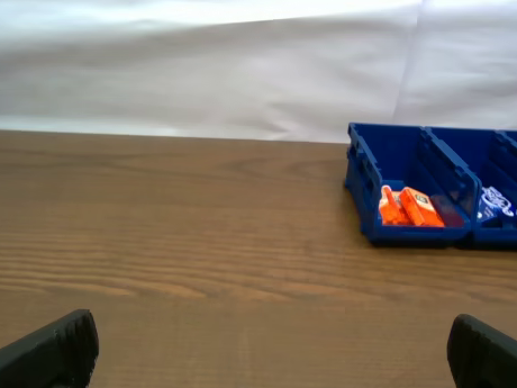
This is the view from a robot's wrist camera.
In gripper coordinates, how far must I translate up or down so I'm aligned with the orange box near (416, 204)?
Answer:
down by 10.2 centimetres
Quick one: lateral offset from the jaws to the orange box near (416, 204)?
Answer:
right by 14.3 centimetres
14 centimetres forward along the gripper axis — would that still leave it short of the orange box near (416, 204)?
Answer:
yes
